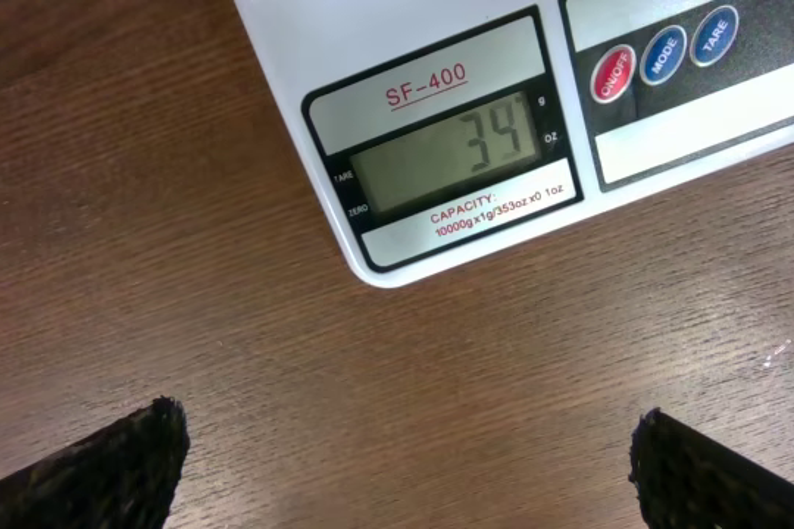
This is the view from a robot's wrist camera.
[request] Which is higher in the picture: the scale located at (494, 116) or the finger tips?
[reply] The scale located at (494, 116)
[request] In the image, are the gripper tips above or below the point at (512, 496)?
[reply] Above
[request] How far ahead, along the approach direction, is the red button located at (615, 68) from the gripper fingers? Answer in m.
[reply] 0.073m
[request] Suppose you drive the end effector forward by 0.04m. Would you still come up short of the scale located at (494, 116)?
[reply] Yes
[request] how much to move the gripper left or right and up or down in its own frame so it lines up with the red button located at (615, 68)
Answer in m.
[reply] Right by 0.056m and up by 0.064m
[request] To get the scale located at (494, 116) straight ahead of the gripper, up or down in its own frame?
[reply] Up
